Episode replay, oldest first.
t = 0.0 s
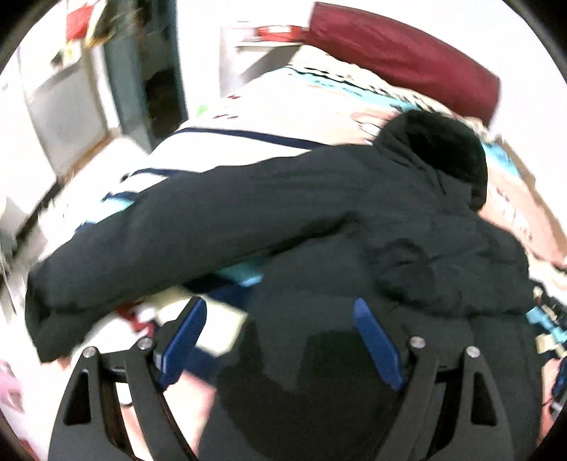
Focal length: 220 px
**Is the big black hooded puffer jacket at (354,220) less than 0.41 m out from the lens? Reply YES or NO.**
YES

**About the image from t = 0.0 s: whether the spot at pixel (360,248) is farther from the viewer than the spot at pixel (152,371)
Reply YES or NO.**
YES

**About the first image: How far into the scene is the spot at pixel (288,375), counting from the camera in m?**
0.141 m

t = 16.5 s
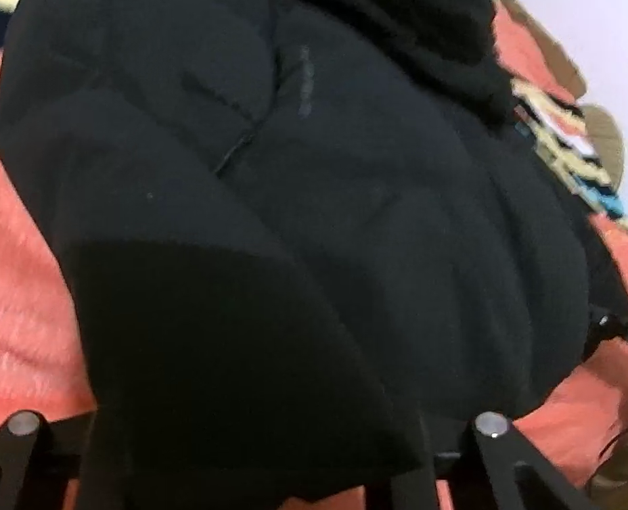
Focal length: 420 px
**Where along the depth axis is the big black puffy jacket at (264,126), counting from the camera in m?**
0.162 m

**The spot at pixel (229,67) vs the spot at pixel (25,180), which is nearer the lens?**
the spot at pixel (25,180)

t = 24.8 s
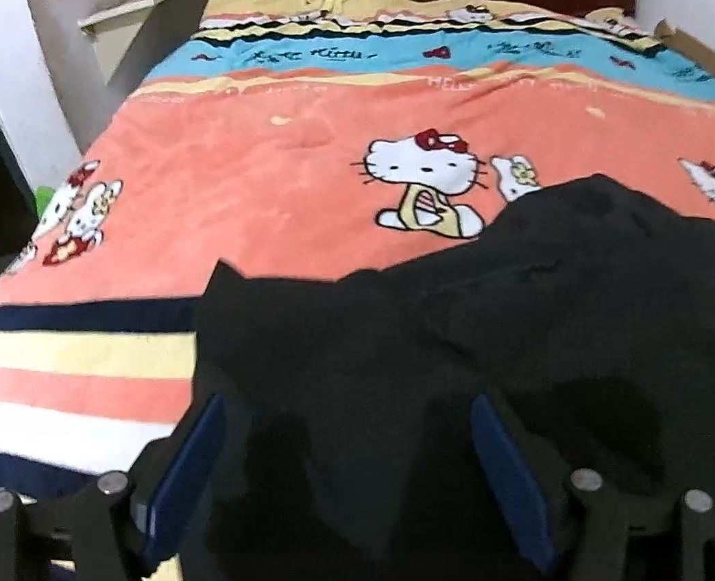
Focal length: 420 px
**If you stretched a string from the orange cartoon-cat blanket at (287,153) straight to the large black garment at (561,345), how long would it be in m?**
0.419 m

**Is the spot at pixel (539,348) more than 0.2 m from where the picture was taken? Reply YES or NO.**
NO

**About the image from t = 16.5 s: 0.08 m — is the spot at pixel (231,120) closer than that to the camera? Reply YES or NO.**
NO

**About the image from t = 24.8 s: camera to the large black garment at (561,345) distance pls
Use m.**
0.157 m

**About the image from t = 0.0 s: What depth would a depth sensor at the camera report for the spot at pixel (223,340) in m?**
0.181 m

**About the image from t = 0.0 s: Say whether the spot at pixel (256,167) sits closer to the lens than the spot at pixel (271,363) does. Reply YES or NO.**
NO

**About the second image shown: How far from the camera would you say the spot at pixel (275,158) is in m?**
0.158 m

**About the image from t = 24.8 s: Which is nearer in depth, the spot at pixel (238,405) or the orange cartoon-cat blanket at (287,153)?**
the spot at pixel (238,405)

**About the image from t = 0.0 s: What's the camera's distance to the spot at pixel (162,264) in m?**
0.167 m

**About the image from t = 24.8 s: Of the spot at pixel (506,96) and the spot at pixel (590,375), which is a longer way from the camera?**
the spot at pixel (506,96)

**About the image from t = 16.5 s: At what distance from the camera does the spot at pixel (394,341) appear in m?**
0.155 m

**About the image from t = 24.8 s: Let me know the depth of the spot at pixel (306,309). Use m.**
0.190 m

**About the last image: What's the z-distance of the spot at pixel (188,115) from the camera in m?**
0.601 m

